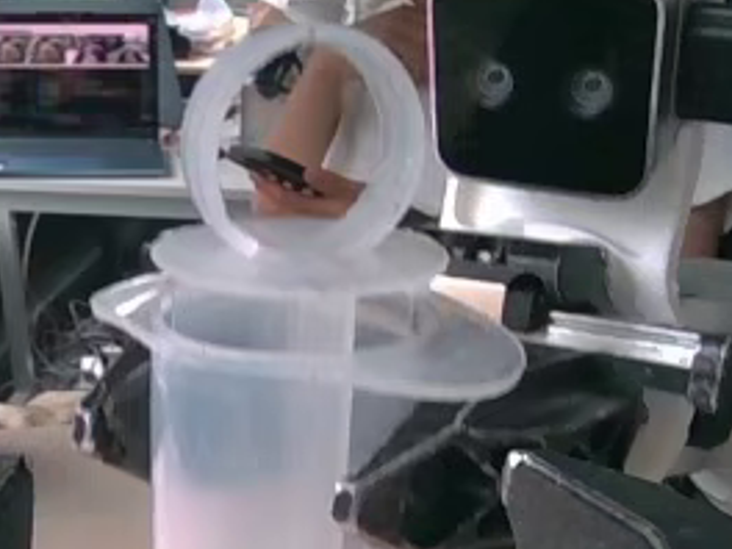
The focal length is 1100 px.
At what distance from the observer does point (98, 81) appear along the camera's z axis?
1.569 meters

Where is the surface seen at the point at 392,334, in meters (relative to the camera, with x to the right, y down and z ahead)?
(0.003, 0.008, 0.148)

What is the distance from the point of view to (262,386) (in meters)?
0.136

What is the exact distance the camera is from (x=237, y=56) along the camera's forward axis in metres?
0.178

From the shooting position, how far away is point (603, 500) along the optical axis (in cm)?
8.6

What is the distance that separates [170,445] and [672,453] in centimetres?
10.6

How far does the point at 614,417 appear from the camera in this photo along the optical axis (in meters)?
0.178

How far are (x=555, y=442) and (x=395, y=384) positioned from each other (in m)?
0.040

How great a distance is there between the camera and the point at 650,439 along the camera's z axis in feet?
0.651

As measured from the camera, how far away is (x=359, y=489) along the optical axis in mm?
142

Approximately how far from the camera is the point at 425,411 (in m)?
0.148

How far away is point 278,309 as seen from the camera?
13.8 cm

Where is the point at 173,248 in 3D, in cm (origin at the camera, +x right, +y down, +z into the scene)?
(-2.6, -0.4, 15.2)

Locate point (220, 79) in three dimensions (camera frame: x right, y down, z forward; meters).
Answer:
(-0.022, -0.030, 0.172)

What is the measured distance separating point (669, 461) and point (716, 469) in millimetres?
75
